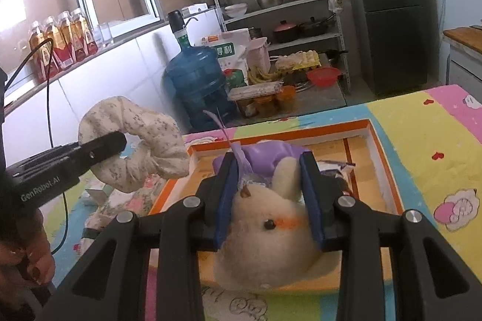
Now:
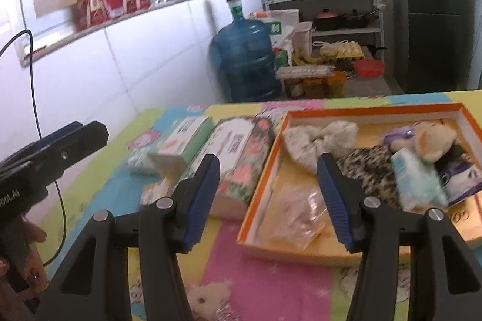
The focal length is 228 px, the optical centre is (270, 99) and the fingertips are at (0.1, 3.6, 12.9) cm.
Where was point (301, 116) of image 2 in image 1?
[209, 148]
